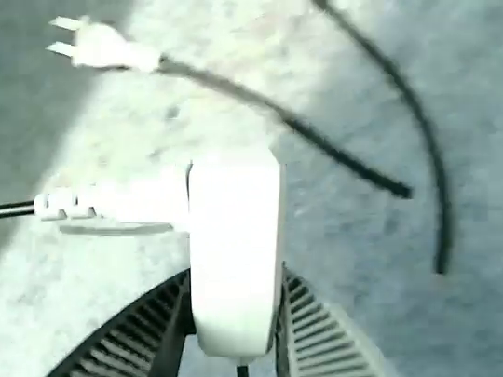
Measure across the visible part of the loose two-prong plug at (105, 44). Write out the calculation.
Physical size ≈ 2.1 cm
Opposite edges: (96, 67), (113, 27)
Size in the image = √((113 − 96)² + (67 − 27)²) = 43 px
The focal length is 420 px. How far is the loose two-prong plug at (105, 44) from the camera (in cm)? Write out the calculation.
Depth = focal length × physical size / size in the image = 420 × 2.1 / 43 = 20.5 cm
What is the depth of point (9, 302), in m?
0.262
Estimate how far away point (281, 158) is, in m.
0.198
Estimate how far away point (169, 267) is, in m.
0.226
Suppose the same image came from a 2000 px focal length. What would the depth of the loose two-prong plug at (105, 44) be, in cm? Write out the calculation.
Depth = focal length × physical size / size in the image = 2000 × 2.1 / 43 = 97.7 cm
